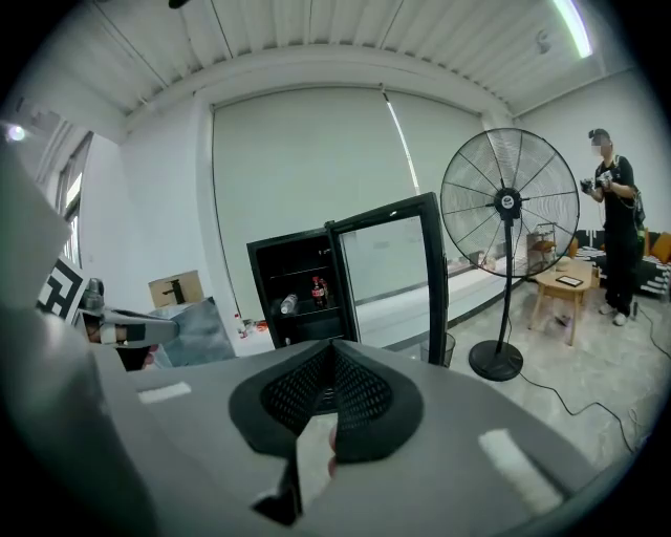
> If I drew a straight line from pixel <408, 209> to the soda bottle at <317, 293>, how long would it be in centimeters?
~63.4 cm
> Between pixel <347, 147> and the black fridge at <275, 319>, which is nearer the lens?
the black fridge at <275, 319>
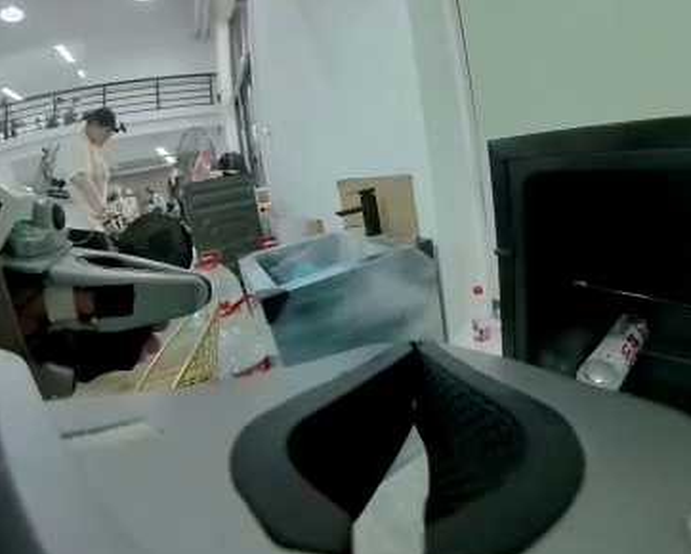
> If I drew a straight line from pixel <449, 106> to pixel <441, 83>, how long would it be in centimeters?
~7.5 cm
> Between pixel <413, 472> and pixel <449, 106>, which is nearer the lens?
pixel <449, 106>
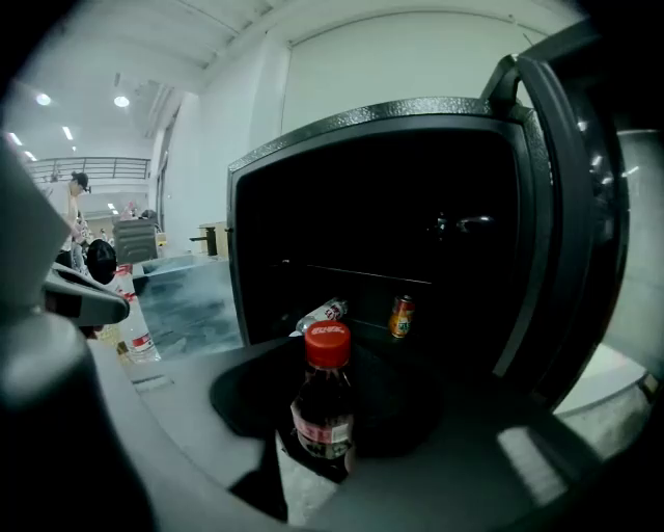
> If I drew a straight line from the can at <403, 316> to the open black fridge at <416, 156>, how long would it be in centimeters?
~34.9 cm
> Between pixel <217, 218> and the can at <403, 316>, which is nearer the lens?
the can at <403, 316>
